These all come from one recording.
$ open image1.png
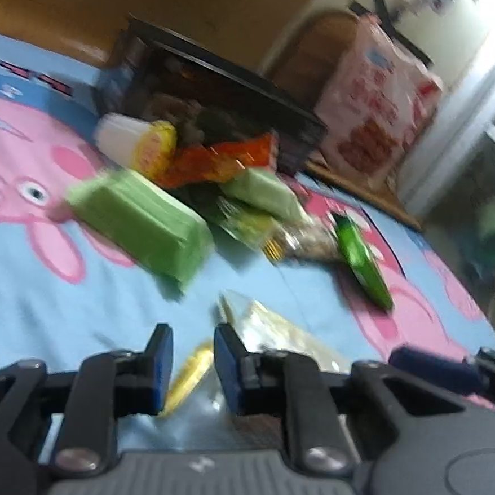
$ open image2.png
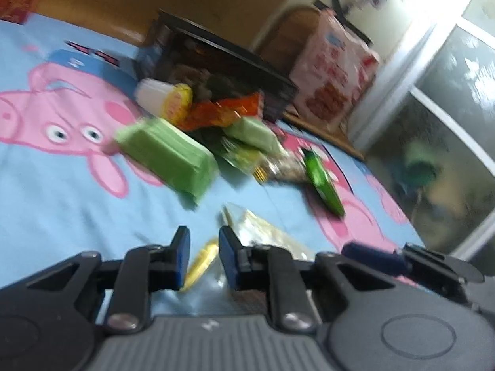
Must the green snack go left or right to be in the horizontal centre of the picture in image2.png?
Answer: right
